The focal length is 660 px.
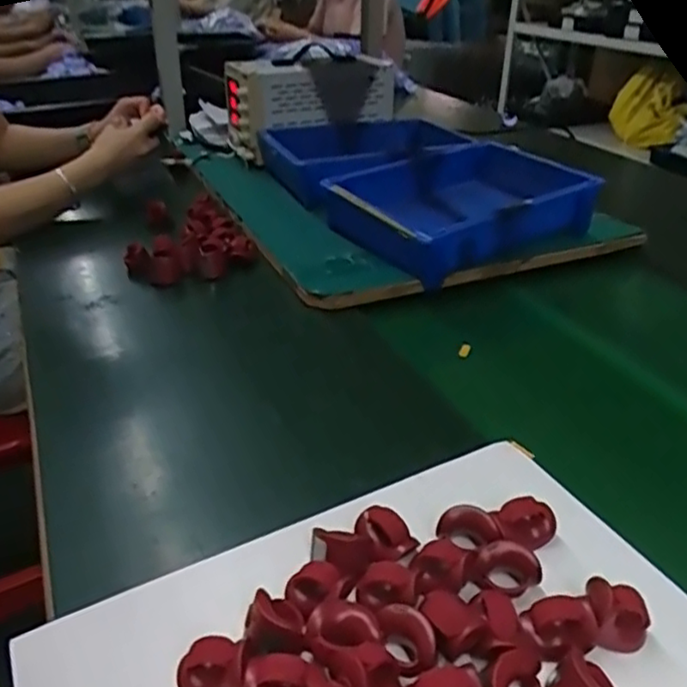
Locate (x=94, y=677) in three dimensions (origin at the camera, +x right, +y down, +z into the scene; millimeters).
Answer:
(-157, 210, 418)

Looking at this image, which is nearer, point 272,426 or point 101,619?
point 101,619

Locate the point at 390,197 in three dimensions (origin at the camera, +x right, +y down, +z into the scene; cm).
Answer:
(6.2, -19.2, 87.8)

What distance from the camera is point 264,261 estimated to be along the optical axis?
77.8 cm

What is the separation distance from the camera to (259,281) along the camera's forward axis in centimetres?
77.5

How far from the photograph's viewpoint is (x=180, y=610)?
0.434 m

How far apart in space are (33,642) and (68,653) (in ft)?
0.078

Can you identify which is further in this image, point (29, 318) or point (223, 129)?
point (223, 129)

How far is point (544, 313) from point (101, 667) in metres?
0.617

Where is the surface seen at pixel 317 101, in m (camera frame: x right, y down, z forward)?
(-0.041, -0.378, 1.037)

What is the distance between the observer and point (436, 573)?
1.312 ft

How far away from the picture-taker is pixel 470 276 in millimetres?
759

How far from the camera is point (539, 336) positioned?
0.808 meters

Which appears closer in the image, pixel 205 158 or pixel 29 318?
pixel 29 318

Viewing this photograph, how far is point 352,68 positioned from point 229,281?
19.31 inches

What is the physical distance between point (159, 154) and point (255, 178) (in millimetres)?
155

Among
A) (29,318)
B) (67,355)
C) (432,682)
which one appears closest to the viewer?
(432,682)

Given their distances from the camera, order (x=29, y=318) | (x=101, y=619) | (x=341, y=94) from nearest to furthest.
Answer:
(x=101, y=619) < (x=29, y=318) < (x=341, y=94)

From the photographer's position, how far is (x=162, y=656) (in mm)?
436

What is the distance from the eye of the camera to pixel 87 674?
0.416 meters

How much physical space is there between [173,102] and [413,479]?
0.876 meters

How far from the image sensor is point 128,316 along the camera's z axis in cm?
76.4

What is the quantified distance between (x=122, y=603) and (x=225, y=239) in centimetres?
50.0
